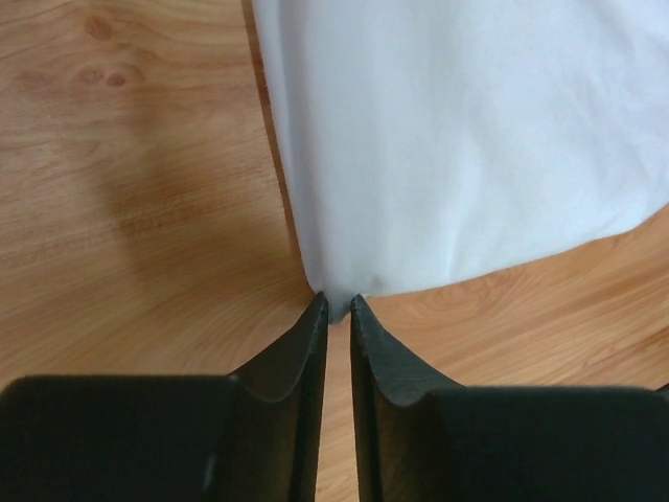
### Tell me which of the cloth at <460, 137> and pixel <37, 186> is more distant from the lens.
the cloth at <460, 137>

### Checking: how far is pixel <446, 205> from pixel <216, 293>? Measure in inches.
3.4 in

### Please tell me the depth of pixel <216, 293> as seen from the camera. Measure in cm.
13.3 cm

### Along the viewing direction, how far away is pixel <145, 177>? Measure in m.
0.111 m

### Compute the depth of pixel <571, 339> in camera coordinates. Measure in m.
0.234 m

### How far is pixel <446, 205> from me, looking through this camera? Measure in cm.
15.1 cm

